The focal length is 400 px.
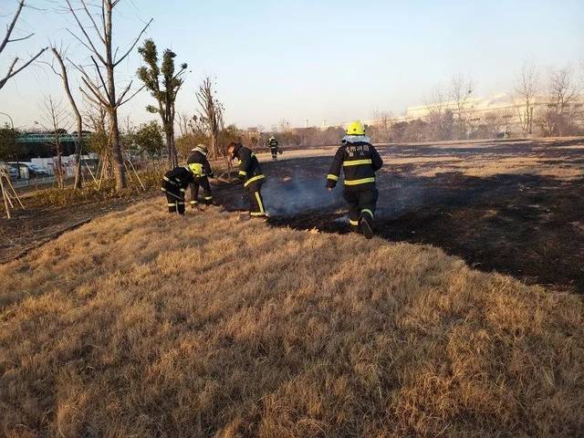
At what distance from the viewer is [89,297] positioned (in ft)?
13.8

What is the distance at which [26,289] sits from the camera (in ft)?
15.1

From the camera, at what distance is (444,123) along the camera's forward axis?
46781mm

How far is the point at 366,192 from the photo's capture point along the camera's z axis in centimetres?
575

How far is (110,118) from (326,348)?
11947 mm

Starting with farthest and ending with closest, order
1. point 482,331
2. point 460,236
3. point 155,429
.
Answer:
1. point 460,236
2. point 482,331
3. point 155,429

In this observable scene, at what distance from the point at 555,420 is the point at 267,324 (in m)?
1.96

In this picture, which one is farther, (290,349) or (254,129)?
(254,129)

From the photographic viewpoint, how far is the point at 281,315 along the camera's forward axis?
339cm

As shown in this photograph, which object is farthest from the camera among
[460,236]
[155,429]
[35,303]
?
[460,236]

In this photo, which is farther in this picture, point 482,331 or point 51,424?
point 482,331

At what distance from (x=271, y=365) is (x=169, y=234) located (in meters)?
4.49

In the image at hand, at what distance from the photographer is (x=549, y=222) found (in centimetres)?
554

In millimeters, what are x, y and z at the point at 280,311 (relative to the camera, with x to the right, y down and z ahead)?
(-99, 805, 3453)

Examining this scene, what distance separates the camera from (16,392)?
8.34 ft

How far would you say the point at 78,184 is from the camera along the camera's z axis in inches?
540

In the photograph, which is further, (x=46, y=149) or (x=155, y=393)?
(x=46, y=149)

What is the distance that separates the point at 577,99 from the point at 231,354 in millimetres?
49654

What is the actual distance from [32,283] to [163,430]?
3.63 metres

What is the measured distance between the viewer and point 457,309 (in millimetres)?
3285

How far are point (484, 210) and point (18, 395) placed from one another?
21.2 ft

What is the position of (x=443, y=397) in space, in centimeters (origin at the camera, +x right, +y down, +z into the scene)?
(87, 102, 227)

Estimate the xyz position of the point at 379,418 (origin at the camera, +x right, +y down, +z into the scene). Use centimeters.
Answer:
(48, 109, 218)
